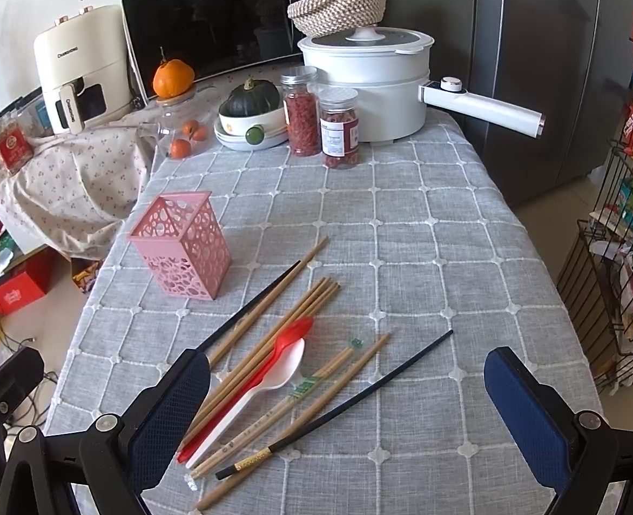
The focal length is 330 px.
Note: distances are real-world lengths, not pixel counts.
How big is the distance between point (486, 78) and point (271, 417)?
651 mm

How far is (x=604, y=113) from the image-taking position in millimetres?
704

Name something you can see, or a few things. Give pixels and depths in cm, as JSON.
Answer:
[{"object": "red spoon", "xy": [287, 340], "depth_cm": 29.5}, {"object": "grey checked tablecloth", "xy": [428, 254], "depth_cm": 36.8}, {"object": "pink perforated holder", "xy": [182, 244], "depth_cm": 29.9}, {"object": "white electric pot", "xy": [374, 87], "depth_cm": 45.5}, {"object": "white spoon", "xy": [268, 383], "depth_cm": 27.6}, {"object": "squash", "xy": [251, 97], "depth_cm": 53.4}]

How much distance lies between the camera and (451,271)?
0.346 metres

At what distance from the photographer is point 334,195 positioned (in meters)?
0.465

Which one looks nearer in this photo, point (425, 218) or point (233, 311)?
point (233, 311)

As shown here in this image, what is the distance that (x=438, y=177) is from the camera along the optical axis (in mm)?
463

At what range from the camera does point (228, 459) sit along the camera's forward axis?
0.775 ft

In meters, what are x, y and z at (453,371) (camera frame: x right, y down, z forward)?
(0.120, 0.102, 0.265)

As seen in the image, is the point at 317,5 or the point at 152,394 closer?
the point at 152,394

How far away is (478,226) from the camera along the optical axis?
1.272 ft

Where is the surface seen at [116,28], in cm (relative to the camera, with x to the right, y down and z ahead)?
(-47.1, -51.2, 52.2)

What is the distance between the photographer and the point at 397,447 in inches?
8.95

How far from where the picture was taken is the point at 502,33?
1.395ft

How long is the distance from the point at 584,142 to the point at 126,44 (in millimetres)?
1321

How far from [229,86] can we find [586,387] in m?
0.807

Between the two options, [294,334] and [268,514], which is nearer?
[268,514]

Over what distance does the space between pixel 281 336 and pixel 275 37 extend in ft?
2.065
